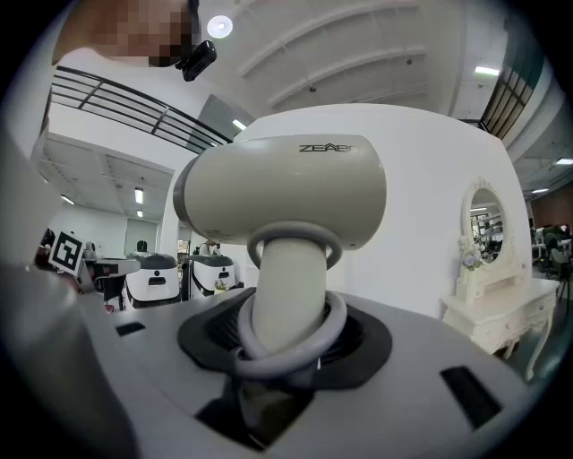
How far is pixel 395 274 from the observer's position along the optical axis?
833mm

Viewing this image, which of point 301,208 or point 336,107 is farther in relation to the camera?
point 336,107

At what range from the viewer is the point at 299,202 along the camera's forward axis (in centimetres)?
7.4

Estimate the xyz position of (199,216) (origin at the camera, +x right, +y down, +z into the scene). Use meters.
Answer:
(-0.063, -0.006, 0.089)

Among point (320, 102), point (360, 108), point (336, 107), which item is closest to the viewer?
point (360, 108)

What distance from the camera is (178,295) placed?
1.073 metres

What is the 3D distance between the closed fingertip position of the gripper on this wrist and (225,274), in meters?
1.748

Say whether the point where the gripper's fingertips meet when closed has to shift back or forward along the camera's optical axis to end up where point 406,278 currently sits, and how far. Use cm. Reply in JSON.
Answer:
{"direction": "forward", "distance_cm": 67.1}

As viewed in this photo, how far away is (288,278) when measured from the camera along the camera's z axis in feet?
0.236

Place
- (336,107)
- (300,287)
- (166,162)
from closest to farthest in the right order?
(300,287)
(336,107)
(166,162)

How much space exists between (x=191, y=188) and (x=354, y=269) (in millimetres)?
1203

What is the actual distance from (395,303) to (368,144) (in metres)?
1.261

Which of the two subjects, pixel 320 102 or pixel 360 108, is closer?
pixel 360 108

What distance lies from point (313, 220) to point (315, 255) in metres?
0.021

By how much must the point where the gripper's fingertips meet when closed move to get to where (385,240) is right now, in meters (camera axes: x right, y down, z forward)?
(0.799, 0.073, 0.812)

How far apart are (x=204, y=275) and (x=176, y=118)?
2900 mm

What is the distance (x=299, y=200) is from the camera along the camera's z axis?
2.92 inches

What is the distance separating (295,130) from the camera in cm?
163.8

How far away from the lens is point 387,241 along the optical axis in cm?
91.0

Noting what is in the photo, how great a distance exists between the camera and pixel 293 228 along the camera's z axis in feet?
0.251

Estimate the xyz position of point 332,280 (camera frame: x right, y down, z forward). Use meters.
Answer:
(0.421, 0.491, 1.109)

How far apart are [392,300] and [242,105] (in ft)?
16.542

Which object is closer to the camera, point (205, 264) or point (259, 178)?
point (259, 178)

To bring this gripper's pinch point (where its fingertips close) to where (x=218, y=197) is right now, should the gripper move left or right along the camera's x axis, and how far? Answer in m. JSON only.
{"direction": "left", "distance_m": 0.036}

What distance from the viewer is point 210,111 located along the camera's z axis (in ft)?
10.497

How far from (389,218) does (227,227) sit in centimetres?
120.9

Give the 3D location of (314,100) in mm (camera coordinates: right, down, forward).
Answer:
(971, -4062, 3450)
